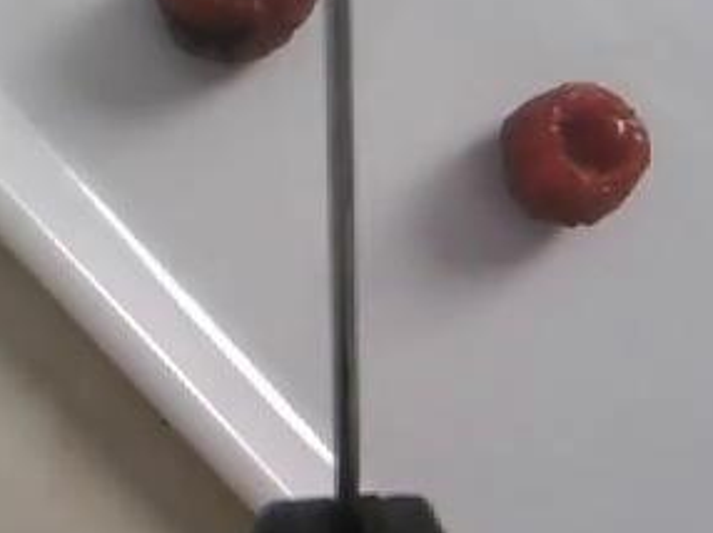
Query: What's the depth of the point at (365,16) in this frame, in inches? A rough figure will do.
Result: 9 inches.
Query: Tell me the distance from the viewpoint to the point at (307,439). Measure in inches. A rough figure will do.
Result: 9 inches.
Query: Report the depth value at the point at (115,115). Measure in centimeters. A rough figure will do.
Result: 21 centimeters.
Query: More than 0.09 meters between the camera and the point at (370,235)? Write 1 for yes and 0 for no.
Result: 1
